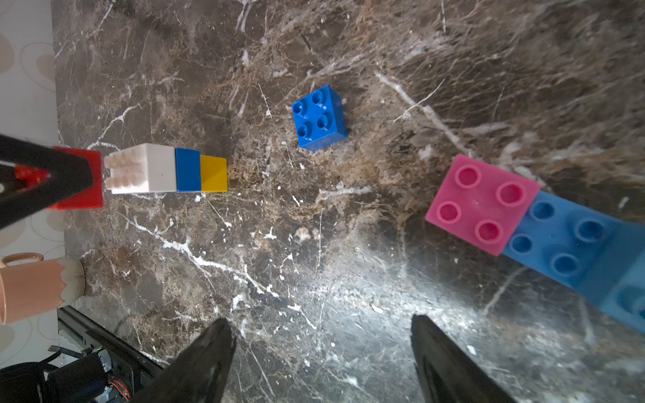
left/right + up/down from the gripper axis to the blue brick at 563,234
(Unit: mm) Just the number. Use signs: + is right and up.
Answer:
105, 31
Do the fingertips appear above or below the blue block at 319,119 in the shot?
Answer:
below
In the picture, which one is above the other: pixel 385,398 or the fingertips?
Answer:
the fingertips
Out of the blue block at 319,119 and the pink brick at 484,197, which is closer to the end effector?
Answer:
pink brick
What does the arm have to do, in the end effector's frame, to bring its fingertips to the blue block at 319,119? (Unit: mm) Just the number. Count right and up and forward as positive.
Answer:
-3, 65, 96
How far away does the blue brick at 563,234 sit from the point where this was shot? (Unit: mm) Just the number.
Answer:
99
